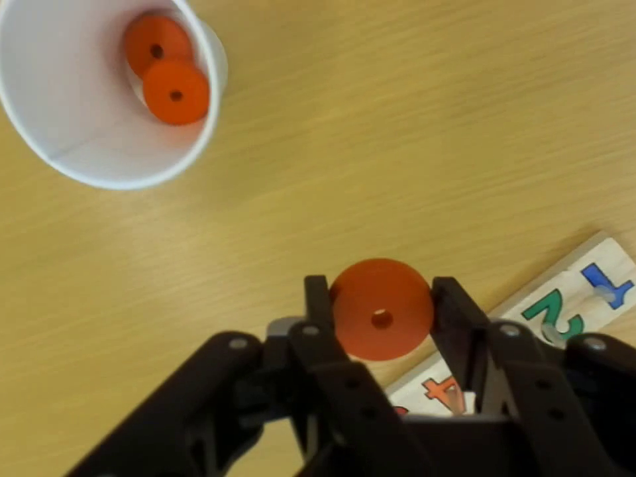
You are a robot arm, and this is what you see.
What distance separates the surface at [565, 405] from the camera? 3.7 inches
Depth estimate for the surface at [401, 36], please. 10.9 inches
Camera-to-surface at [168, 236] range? 13.0 inches
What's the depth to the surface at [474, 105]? 11.5 inches
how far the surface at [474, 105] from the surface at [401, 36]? 2.3 inches
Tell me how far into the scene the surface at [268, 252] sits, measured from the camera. 13.1 inches
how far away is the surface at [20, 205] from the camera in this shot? 12.8 inches
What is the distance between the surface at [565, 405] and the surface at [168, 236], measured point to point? 11.1 inches
